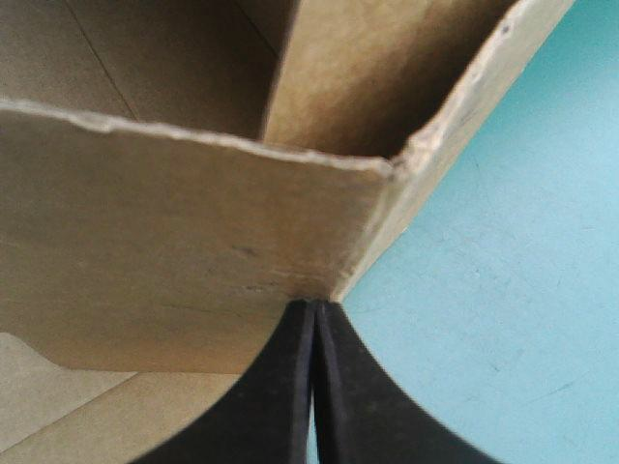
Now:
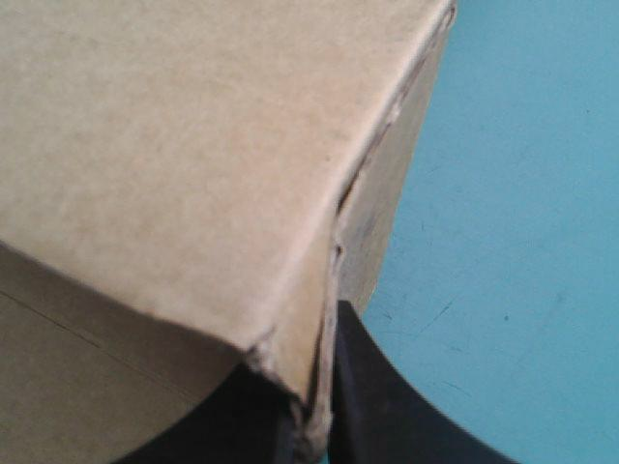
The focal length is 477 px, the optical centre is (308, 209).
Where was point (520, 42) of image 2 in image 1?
out of view
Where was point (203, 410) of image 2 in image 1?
on the gripper
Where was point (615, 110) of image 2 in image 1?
out of view
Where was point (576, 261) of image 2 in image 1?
out of view
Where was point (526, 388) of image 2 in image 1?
out of view
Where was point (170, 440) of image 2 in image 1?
on the gripper
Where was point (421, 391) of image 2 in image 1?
[500, 461]
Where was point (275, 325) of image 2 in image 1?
moved
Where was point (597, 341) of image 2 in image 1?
out of view
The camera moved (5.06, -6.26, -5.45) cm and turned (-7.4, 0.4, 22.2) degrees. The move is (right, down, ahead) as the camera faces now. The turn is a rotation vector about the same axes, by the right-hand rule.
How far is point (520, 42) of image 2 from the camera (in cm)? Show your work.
In image 1: out of view, so can't triangulate
Estimated depth: about 37.0 cm
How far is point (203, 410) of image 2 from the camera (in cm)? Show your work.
In image 1: it moves with the camera, so can't triangulate
Estimated depth: about 7.2 cm
